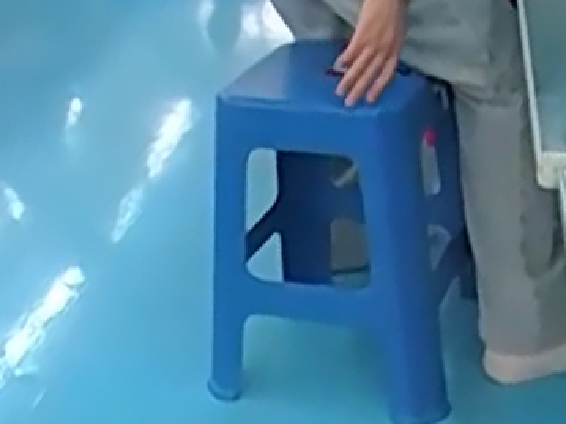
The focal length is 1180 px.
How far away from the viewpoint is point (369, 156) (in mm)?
1719

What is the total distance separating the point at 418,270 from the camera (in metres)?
1.83

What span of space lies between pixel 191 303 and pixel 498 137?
0.56 metres

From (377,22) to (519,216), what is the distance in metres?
0.35

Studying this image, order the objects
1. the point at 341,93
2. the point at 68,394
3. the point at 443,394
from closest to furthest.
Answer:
the point at 341,93, the point at 443,394, the point at 68,394

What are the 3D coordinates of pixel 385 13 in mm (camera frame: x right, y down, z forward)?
(141, -275, 1624)

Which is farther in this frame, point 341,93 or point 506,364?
point 506,364

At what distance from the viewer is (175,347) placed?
196.8cm

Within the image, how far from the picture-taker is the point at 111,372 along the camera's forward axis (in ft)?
6.88

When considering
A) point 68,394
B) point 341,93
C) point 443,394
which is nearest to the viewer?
point 341,93

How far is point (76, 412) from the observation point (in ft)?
6.79

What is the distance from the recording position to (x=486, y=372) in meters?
1.83

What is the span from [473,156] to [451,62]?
0.18 m

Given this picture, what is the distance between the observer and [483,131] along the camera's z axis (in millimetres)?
1760

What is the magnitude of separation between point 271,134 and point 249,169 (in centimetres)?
6.8

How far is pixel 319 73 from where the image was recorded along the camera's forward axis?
187.3 centimetres

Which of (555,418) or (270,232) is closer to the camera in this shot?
(555,418)

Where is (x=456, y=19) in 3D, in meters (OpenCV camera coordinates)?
(0.243, -0.270, 1.638)

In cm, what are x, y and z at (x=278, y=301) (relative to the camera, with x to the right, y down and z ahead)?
(-0.7, 14.0, 186.5)

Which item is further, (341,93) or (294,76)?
(294,76)

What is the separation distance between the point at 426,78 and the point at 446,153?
0.16 meters

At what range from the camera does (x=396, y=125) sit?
6.378 feet

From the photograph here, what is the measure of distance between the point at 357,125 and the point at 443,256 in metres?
0.42
